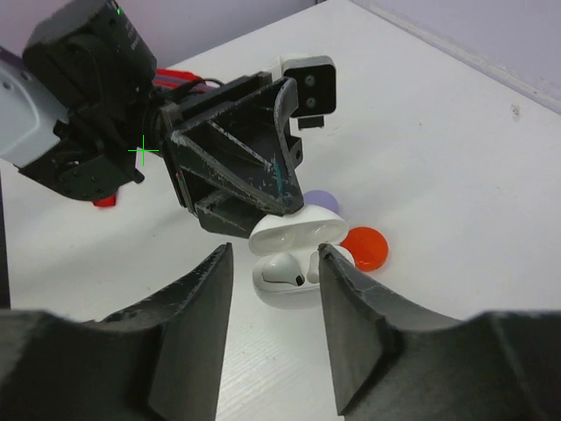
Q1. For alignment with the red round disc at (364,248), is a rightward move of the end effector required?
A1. Yep

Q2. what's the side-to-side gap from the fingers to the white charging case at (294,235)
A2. Right 8 mm

